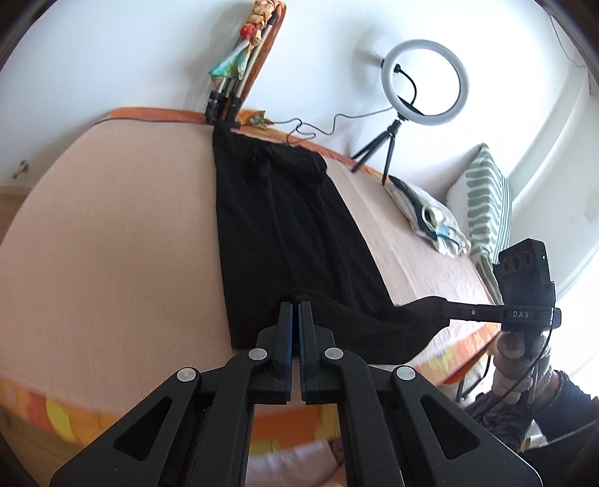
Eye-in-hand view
- What depth does the camera see the spot at pixel x=228, y=139 at, in meters?
= 0.391
- Locate a bed and estimate the distance from the camera (meters). It may not be in the frame, in which case answer NOT_FOUND.
= x=112, y=244, 0.183m
- How far away from the viewer does the spot at pixel x=225, y=86 sit, in meters?
= 0.404
- Locate a black garment and estimate the distance from the camera (meters). It may not be in the frame, in which case answer NOT_FOUND.
= x=285, y=232, 0.293m
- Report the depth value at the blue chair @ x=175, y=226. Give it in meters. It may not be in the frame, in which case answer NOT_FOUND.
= NOT_FOUND
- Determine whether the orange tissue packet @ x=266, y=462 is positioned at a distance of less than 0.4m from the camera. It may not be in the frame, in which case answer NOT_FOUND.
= NOT_FOUND
